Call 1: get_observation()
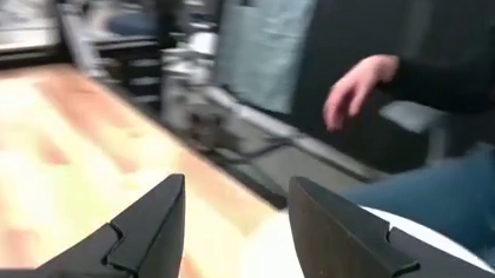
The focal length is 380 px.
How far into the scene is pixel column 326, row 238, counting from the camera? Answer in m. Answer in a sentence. The camera is separated from pixel column 326, row 238 by 0.09 metres.
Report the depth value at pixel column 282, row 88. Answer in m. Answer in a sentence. The camera sees pixel column 282, row 88 at a depth of 2.34 metres.
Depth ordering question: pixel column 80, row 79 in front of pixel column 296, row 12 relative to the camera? Yes.
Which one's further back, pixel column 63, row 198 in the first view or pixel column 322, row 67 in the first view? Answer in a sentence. Out of pixel column 63, row 198 in the first view and pixel column 322, row 67 in the first view, the one further from the camera is pixel column 322, row 67 in the first view.
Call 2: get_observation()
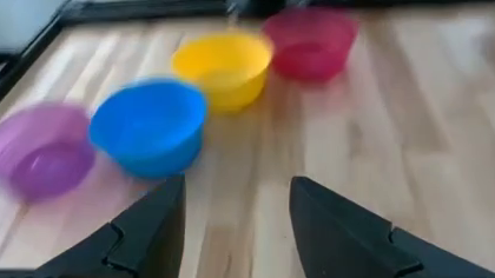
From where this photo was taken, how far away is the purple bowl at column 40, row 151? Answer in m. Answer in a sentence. The depth of the purple bowl at column 40, row 151 is 0.43 metres.
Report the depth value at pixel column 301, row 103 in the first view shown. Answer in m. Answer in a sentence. Pixel column 301, row 103 in the first view shown appears at a camera distance of 2.31 metres.
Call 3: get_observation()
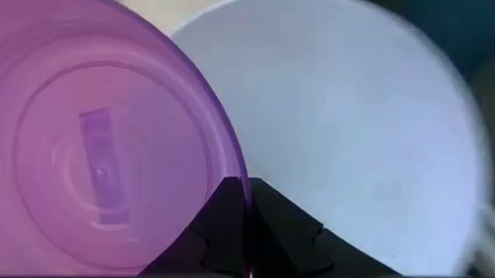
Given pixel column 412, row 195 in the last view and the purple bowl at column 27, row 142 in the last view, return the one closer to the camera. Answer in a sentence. In the comparison between pixel column 412, row 195 in the last view and the purple bowl at column 27, row 142 in the last view, the closer to the camera is the purple bowl at column 27, row 142 in the last view.
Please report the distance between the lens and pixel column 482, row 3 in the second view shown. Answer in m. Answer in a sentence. Pixel column 482, row 3 in the second view shown appears at a camera distance of 0.60 metres.
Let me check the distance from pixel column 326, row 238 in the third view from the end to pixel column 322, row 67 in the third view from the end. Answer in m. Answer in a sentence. The real-world distance between pixel column 326, row 238 in the third view from the end and pixel column 322, row 67 in the third view from the end is approximately 2.15 metres.
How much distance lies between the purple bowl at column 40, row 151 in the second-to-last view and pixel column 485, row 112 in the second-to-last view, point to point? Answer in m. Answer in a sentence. distance from the purple bowl at column 40, row 151 in the second-to-last view to pixel column 485, row 112 in the second-to-last view is roughly 0.50 metres
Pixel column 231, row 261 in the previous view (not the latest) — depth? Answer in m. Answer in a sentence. The distance from the camera to pixel column 231, row 261 in the previous view (not the latest) is 0.32 metres.
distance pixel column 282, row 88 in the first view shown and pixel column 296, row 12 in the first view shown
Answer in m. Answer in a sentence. Measured in 3D, the distance from pixel column 282, row 88 in the first view shown to pixel column 296, row 12 in the first view shown is 0.45 metres.
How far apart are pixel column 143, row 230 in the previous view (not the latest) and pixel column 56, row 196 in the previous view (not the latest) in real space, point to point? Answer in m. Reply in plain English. Straight-line distance, pixel column 143, row 230 in the previous view (not the latest) to pixel column 56, row 196 in the previous view (not the latest): 0.36 metres.
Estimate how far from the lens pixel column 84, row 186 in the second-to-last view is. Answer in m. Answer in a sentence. Seen from the camera, pixel column 84, row 186 in the second-to-last view lies at a depth of 0.39 metres.
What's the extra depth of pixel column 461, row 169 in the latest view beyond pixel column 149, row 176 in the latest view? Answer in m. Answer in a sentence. Measured from the camera, pixel column 461, row 169 in the latest view sits behind pixel column 149, row 176 in the latest view by 0.06 metres.
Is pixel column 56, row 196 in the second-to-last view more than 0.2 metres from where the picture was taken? Yes.
